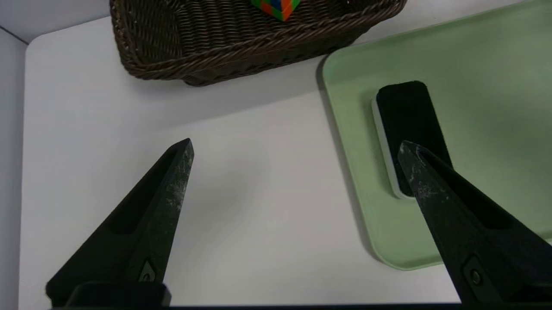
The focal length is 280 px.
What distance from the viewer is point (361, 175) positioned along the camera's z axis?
0.320 m

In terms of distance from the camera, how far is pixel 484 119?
31.7 centimetres

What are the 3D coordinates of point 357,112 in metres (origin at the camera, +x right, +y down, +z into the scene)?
(0.100, -0.054, 0.339)

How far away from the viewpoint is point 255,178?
1.104 feet

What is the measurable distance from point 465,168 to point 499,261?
0.285 m

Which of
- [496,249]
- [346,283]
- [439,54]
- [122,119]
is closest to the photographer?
[496,249]

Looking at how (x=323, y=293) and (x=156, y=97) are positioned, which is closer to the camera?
(x=323, y=293)

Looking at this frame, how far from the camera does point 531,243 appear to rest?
0.071 m

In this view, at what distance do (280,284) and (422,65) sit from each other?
0.312 m

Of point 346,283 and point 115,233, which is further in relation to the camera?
point 346,283

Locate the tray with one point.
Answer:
[474,64]

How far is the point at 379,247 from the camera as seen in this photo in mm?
299

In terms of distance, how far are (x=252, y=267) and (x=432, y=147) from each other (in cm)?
23.2

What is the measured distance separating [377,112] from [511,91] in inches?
6.38

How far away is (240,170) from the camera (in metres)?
0.341

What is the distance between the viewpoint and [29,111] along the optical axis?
40.6cm

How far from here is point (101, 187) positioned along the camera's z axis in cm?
36.0

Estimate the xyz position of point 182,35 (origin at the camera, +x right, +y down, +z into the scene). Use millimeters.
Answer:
(-131, -173, 391)
